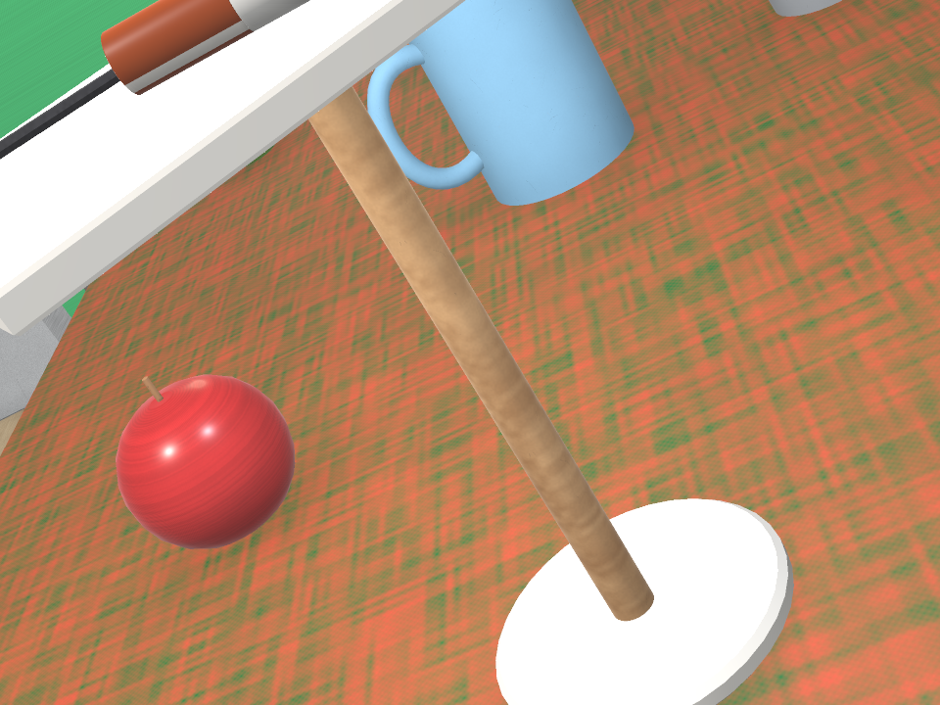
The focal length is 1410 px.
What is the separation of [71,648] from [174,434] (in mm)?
98

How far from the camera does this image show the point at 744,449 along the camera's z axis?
1.389ft

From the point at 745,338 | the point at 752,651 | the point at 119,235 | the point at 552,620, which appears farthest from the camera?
the point at 745,338

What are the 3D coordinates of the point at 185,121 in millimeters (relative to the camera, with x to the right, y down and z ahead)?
(-50, -41, 250)

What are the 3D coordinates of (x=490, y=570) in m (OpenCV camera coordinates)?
(0.006, 0.068, 0.438)

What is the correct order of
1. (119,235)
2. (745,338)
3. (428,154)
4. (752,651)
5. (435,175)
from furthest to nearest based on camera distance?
1. (428,154)
2. (435,175)
3. (745,338)
4. (752,651)
5. (119,235)

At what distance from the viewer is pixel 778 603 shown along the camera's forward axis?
0.353 m

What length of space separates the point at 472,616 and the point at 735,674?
0.336ft

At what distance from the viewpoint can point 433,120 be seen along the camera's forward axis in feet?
2.731

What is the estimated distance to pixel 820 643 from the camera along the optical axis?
34.5 centimetres

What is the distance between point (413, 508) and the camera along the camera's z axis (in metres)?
0.489

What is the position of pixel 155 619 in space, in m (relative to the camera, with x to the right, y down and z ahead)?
(-0.115, 0.098, 0.516)

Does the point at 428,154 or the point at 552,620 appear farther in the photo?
the point at 428,154

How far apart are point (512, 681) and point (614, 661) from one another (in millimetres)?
30

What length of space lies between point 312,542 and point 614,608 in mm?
162

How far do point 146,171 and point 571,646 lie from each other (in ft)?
0.645

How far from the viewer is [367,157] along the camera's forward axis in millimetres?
310

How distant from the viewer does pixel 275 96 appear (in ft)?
0.780

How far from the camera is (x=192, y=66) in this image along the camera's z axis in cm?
28.7

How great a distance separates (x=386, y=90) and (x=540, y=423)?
0.323m

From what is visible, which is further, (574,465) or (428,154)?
(428,154)

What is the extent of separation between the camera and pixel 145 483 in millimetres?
501

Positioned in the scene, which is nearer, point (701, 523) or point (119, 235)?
point (119, 235)
